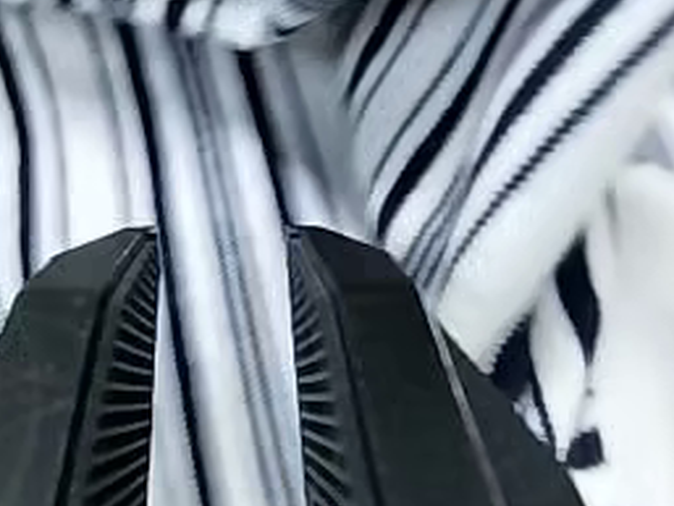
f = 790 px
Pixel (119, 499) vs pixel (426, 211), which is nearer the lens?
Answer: Pixel (119, 499), by the look of it.
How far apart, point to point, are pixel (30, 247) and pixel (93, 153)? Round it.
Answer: I get 2 centimeters.
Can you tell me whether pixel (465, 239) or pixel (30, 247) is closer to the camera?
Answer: Pretty sure it's pixel (465, 239).
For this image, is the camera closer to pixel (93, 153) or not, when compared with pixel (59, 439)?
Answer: No
